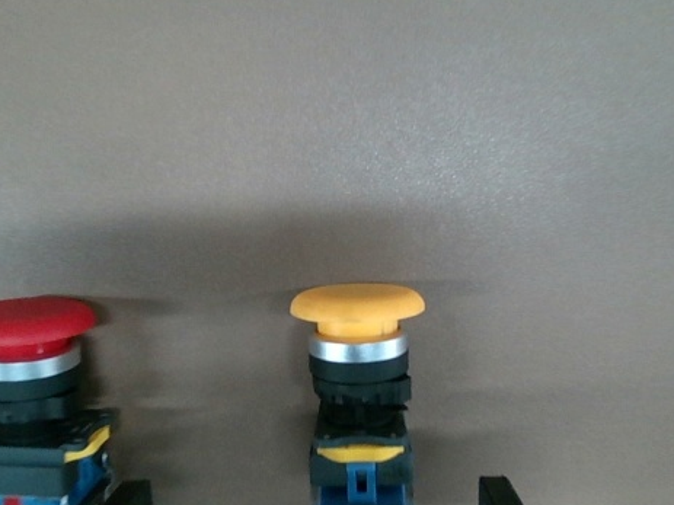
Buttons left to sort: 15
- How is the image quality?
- The image is slightly soft and grainy, with dim lighting, soft shadows and a faint sheen at the upper right.
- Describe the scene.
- Two mushroom-shaped push buttons, one red and one yellow, lie against a plain grey-brown surface. Each has a silver collar and a dark body with blue and yellow parts below. The red one is cut off by the left edge, and dark tips show at the bottom edge.
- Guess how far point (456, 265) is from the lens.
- roughly 179 millimetres
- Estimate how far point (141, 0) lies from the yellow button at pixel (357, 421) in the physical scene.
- roughly 141 millimetres
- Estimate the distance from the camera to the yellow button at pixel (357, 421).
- roughly 161 millimetres
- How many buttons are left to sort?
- 15 buttons
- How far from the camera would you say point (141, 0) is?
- roughly 174 millimetres
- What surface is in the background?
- A plain grey-brown surface
